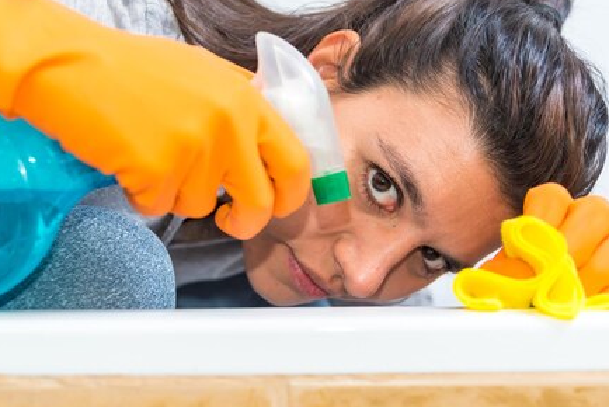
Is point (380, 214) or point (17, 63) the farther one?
point (380, 214)

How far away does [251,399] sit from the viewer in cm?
45

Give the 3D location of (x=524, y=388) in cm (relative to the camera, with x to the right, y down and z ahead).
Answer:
(11, 9, 45)

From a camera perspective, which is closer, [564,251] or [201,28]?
[564,251]

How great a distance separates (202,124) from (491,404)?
0.68ft

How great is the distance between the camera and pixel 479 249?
0.89 metres

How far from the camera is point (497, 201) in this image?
2.78 ft

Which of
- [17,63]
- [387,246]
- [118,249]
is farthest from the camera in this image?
[387,246]

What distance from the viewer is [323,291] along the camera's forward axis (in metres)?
0.93

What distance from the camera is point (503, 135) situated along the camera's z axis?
2.73 feet

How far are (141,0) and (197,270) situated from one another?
1.26ft

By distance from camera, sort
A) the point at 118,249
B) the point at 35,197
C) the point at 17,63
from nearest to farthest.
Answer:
the point at 17,63, the point at 35,197, the point at 118,249

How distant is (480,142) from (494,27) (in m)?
0.13

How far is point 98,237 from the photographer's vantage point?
63 cm

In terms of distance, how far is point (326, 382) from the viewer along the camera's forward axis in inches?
17.7

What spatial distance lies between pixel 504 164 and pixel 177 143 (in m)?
0.42

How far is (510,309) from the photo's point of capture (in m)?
0.51

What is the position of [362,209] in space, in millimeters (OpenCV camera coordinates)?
(53, 6, 836)

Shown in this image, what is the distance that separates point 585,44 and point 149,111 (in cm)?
110

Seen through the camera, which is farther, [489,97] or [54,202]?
[489,97]

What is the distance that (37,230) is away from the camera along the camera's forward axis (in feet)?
1.80

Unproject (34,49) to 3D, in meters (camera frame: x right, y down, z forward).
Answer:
(-0.13, -0.07, 0.45)

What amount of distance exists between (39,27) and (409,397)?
25 cm
